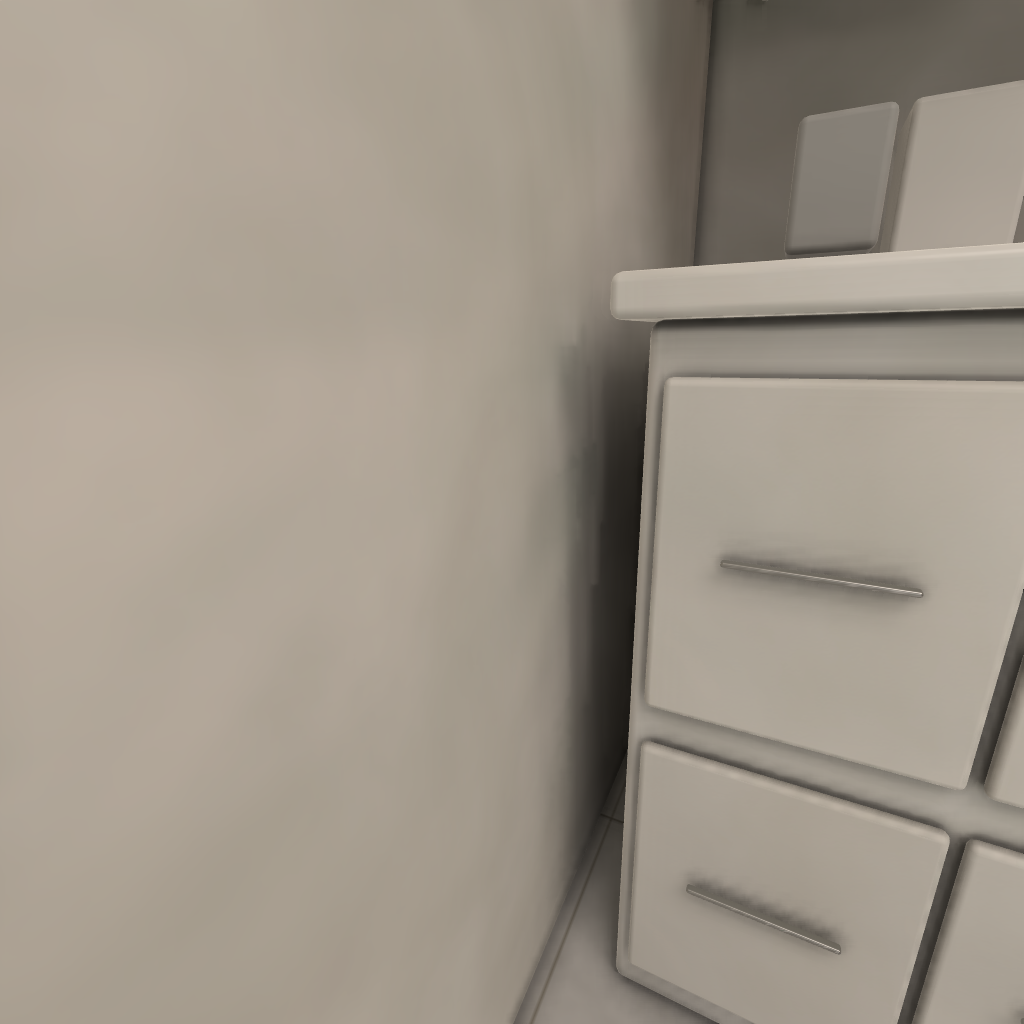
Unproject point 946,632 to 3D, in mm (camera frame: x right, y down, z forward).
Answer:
(354, 98, 446)

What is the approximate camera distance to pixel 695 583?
53.0 cm

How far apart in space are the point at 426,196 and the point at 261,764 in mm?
350

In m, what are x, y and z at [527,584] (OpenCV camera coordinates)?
(0.016, 0.076, 0.576)

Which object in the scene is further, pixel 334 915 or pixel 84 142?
pixel 334 915

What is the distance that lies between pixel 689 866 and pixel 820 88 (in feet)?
4.26

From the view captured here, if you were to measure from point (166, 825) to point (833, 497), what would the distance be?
1.626ft

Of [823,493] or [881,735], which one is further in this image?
[881,735]

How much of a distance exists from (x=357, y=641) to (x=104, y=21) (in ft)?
0.98

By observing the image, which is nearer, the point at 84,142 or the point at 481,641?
the point at 84,142

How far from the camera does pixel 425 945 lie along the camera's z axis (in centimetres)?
47.1

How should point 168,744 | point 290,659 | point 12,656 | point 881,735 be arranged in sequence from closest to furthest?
1. point 12,656
2. point 168,744
3. point 290,659
4. point 881,735

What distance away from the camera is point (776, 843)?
56.9cm

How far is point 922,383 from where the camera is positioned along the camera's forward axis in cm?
41.0

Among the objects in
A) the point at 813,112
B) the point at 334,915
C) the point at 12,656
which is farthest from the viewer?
the point at 813,112

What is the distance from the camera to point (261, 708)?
28.2 centimetres

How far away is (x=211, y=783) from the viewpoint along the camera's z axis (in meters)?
0.26

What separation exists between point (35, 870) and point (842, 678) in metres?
0.56

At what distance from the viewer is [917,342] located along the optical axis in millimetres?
416

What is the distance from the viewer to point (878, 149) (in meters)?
0.49

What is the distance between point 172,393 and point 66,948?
0.22m

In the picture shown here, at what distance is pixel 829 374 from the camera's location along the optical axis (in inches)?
17.62

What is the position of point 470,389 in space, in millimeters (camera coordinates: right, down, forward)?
(-32, -96, 428)
